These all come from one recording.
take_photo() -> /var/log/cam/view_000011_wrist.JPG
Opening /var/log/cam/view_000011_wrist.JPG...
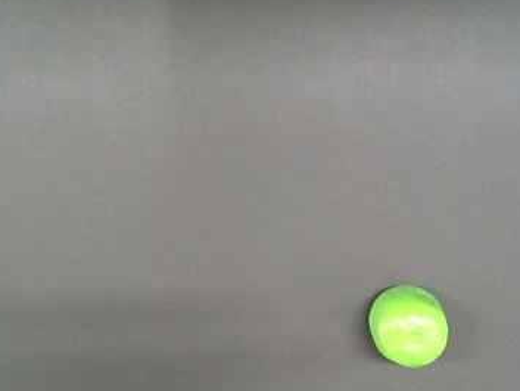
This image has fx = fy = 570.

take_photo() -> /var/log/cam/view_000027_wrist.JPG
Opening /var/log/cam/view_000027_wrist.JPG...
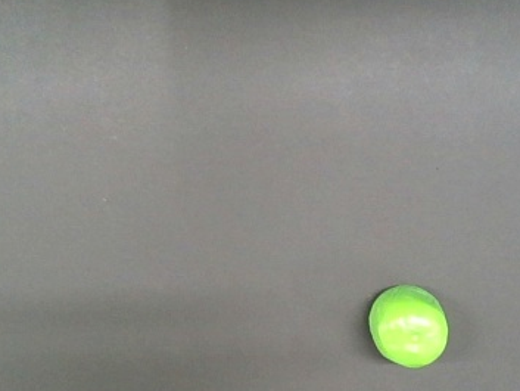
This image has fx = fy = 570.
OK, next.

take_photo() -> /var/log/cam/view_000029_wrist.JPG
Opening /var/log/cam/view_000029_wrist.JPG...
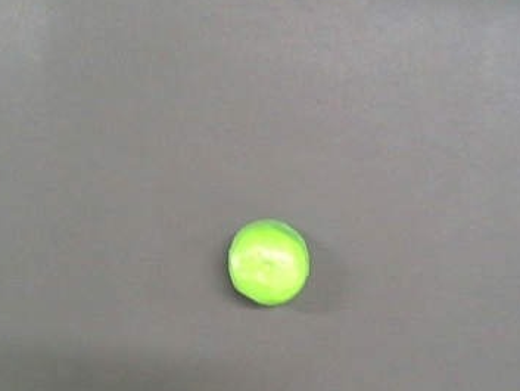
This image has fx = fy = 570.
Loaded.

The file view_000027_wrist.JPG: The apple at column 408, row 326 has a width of 75 mm.
